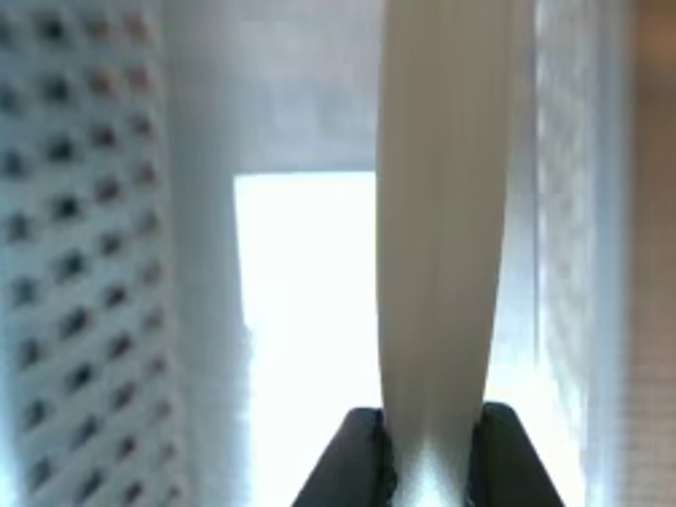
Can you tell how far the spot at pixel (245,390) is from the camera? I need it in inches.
10.5 in.

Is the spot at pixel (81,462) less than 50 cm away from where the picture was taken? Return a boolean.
True

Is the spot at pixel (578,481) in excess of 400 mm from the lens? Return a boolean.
False

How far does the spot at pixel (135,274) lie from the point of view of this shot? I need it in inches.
9.3 in.

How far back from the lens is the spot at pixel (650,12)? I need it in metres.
0.220 m.

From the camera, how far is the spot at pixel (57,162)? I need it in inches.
7.8 in.

